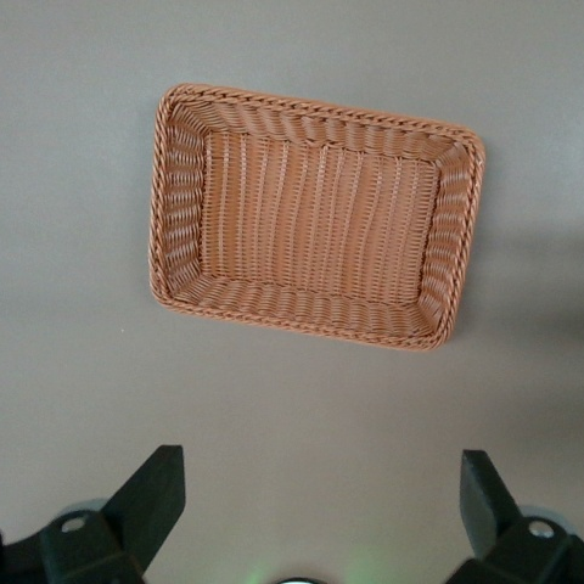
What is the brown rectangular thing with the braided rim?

A basket

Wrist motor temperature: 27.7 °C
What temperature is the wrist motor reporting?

The wrist motor is reporting 27.7 °C.

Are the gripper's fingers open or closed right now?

Open

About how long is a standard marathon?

About 42.2 kilometres

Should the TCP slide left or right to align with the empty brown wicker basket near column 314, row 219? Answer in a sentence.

To grasp the empty brown wicker basket near column 314, row 219, the jaws have to slide left.

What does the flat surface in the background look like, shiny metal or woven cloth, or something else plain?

A plain, smooth grey surface

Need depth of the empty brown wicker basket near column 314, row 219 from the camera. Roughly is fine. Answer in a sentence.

The empty brown wicker basket near column 314, row 219 sits 56 cm from the camera.

